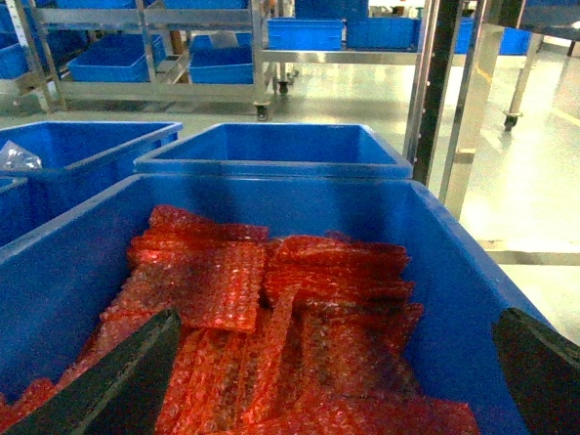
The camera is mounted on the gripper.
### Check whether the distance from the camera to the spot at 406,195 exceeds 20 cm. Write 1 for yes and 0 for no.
1

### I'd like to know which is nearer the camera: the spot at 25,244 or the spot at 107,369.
spot at 107,369

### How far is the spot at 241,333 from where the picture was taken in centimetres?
32.7

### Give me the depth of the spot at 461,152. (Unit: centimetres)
70.3

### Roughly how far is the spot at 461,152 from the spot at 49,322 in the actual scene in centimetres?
66.6

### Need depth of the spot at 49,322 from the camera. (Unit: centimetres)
30.2

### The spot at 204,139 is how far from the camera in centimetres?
76.5

